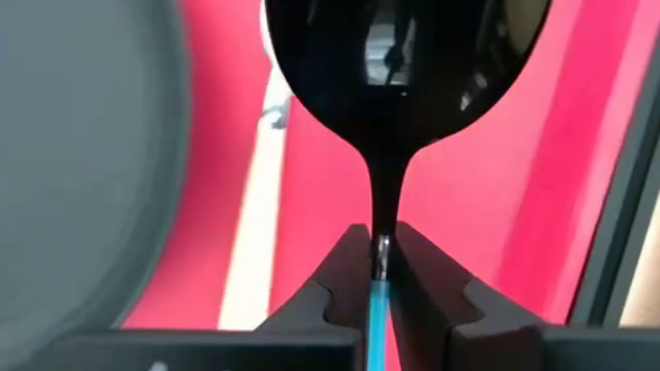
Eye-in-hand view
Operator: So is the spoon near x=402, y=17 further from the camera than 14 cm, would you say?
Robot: no
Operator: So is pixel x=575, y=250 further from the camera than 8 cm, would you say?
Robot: yes
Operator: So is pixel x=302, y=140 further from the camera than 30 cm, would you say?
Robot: no
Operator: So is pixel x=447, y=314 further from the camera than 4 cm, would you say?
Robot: yes
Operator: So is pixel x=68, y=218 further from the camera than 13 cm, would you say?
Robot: yes
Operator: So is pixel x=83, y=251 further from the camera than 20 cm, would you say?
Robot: no
